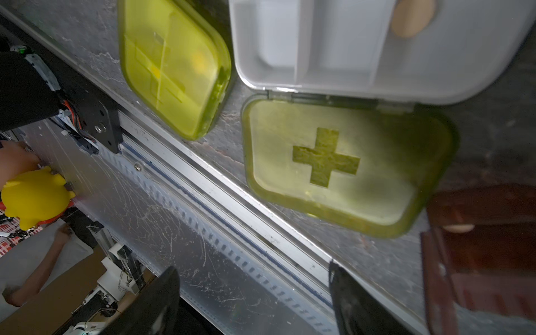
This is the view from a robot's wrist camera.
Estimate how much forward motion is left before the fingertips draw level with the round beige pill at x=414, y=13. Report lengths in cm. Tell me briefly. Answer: Roughly 2.2cm.
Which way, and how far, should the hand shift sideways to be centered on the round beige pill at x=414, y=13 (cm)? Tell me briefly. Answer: 5.6cm to the right or so.
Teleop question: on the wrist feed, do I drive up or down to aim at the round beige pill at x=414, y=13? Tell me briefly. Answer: In the picture, up.
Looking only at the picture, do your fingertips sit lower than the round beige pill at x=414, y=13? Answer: Yes.
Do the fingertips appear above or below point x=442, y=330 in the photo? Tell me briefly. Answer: The fingertips appear above point x=442, y=330 in the photo.
